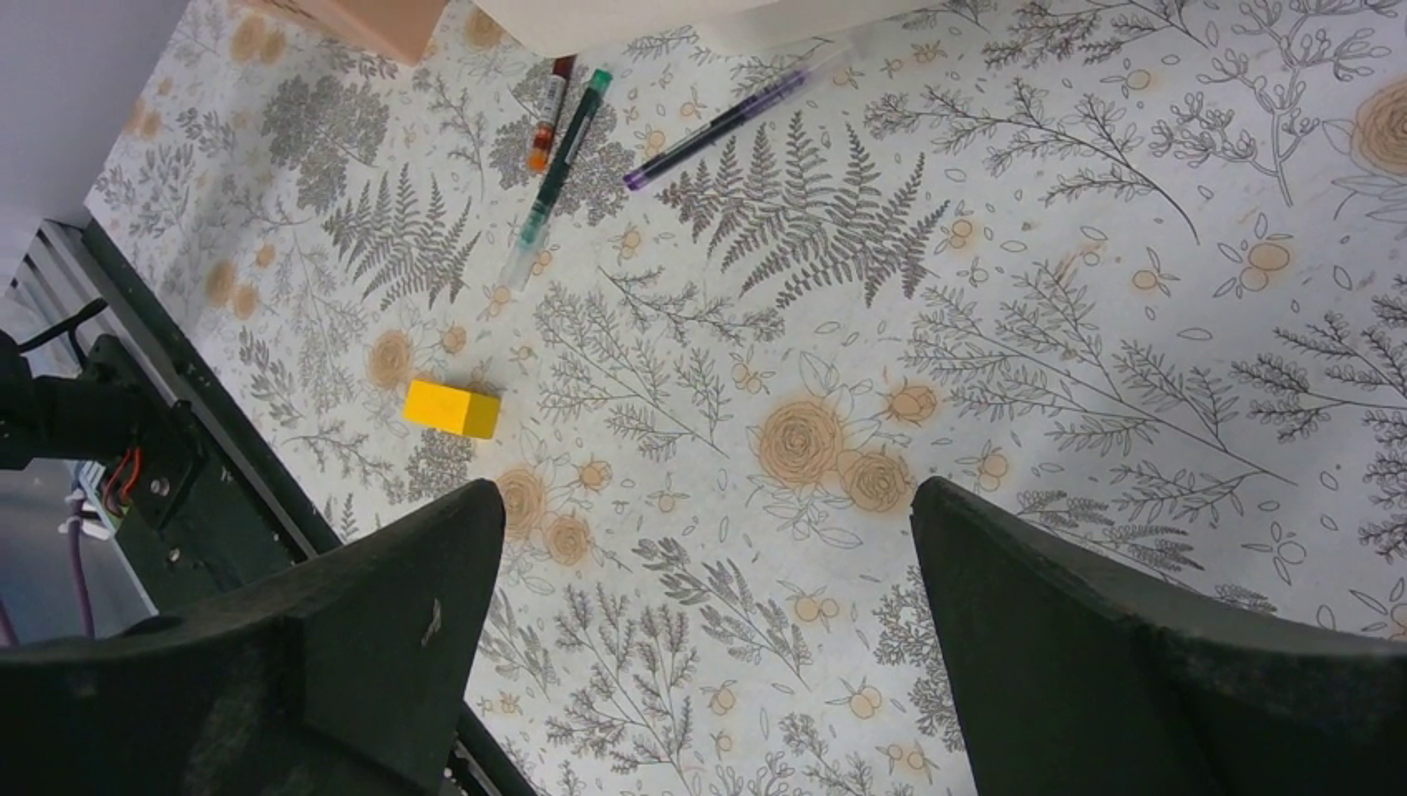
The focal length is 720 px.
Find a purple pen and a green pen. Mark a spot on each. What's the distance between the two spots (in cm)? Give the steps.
Purple pen: at (749, 108), depth ≈ 38.2 cm
Green pen: at (515, 274), depth ≈ 43.3 cm
Gap in the image plane ≈ 16.0 cm
Depth gap = 43.3 - 38.2 = 5.1 cm
Distance = √(gap in the image plane² + depth gap²) = √(16.0² + 5.1²) = 16.8 cm
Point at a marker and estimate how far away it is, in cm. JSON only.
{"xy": [555, 90], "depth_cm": 44.0}
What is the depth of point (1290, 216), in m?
0.276
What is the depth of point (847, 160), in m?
0.359
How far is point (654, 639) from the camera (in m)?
0.364
